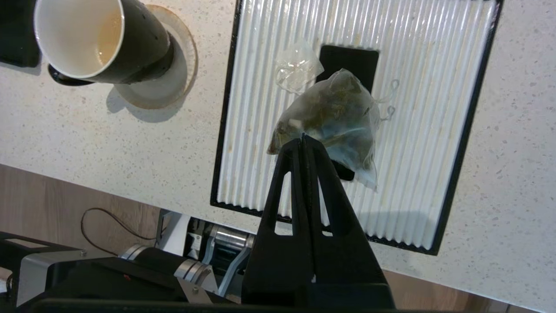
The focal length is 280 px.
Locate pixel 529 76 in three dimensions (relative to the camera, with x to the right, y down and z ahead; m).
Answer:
(0.237, -0.079, 0.264)

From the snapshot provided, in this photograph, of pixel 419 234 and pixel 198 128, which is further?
pixel 198 128

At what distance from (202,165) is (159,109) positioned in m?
0.09

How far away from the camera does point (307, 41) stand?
0.941 feet

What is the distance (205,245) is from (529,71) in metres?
1.03

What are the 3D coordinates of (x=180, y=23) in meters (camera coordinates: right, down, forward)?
(-0.116, -0.156, 0.322)

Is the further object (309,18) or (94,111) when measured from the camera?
(94,111)

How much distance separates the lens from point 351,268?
71 millimetres

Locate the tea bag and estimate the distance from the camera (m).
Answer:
(329, 118), 0.118 m

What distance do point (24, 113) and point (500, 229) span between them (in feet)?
1.94

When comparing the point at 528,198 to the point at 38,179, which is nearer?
the point at 528,198

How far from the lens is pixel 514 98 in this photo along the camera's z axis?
0.27 metres

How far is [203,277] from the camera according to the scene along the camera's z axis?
563 mm

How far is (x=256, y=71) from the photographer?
293mm

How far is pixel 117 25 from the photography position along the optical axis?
0.29m

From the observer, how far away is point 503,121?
272mm

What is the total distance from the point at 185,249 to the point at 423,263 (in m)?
0.96

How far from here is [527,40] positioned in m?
0.26
